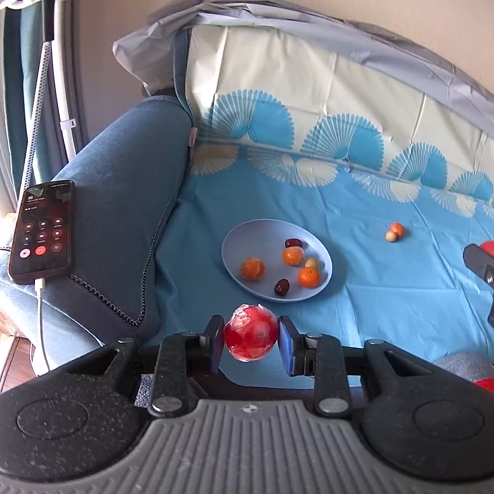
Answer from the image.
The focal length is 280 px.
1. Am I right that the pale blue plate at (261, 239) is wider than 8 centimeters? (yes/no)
yes
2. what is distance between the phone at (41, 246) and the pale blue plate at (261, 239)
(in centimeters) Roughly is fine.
39
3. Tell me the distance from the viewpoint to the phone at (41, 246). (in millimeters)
243
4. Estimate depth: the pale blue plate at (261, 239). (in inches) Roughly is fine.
22
